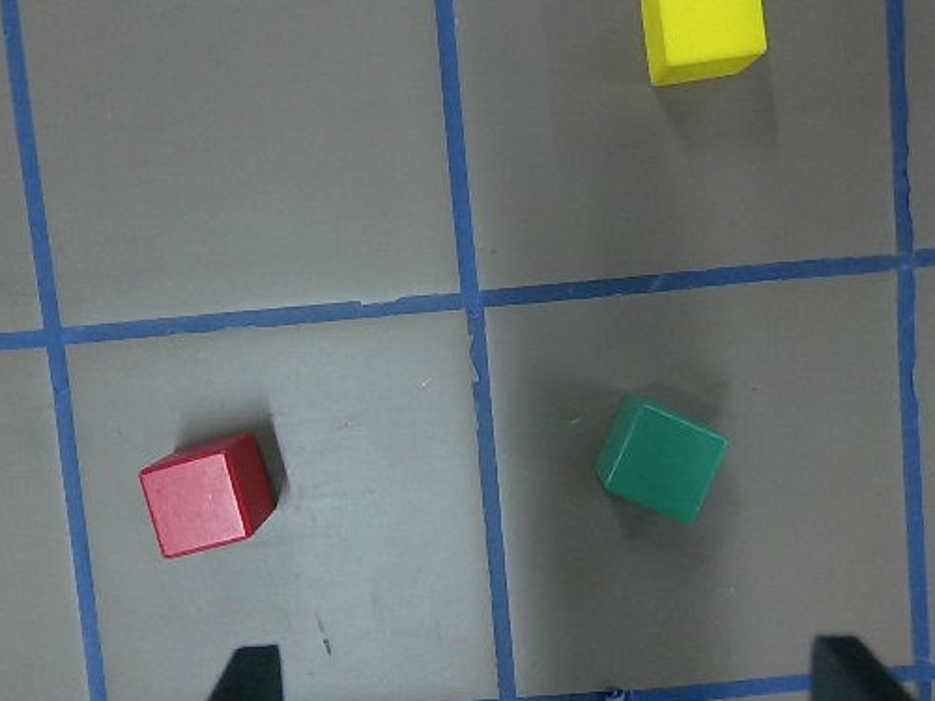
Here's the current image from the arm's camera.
- Ranked by vertical place in the image, with rank 1 nearest the top edge, which of the yellow cube at [702, 4] or the red block at [208, 494] has the lower-numbered rank?
- the yellow cube
- If I'm facing the camera, should I look to my left or right of the red block at [208, 494] to find the green cube at [661, 458]?
- left
- The green cube at [661, 458] should sit in the middle of the final image. Adding canvas is not allowed, only trimming: which side, right or left?
- left
- To shift a digital zoom from framing the red block at [208, 494] to framing the yellow cube at [702, 4], which horizontal direction must the view pan in the image, right or left?
- right
- If a tool sits on the left side of the yellow cube at [702, 4] in the camera's view and pushes it sideways, will the yellow cube at [702, 4] move away from the gripper?
- yes
